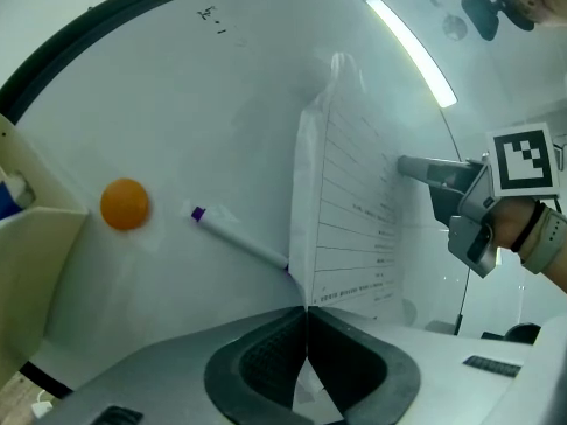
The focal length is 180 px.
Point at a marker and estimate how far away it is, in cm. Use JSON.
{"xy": [202, 216], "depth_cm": 10.3}
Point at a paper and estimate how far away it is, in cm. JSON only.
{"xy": [344, 202], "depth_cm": 17.1}
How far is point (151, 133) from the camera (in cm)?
8.5
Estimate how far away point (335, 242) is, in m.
0.16
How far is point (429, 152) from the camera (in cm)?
35.7
